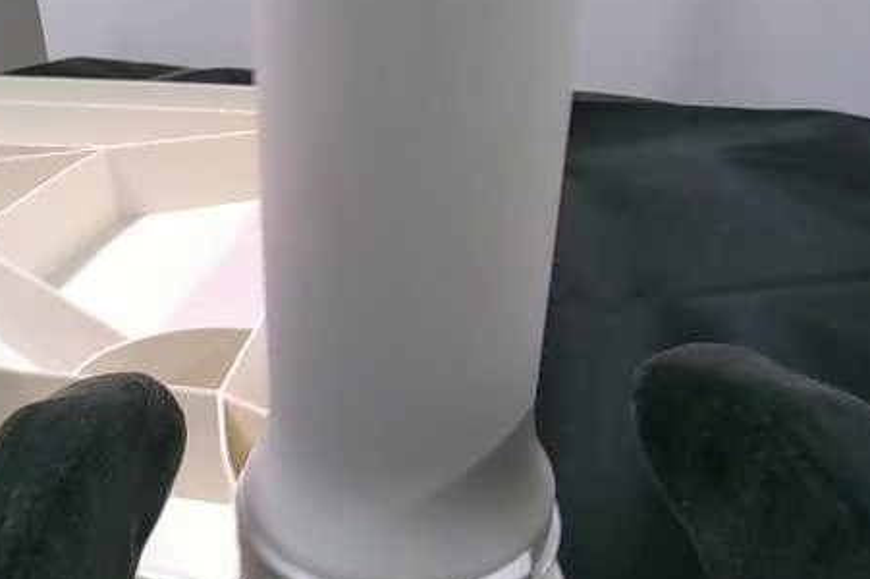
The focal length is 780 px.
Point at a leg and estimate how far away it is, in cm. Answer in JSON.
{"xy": [402, 251], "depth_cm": 7.9}
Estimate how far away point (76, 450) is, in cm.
7.4
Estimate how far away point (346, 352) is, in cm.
8.6
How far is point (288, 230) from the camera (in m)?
0.084
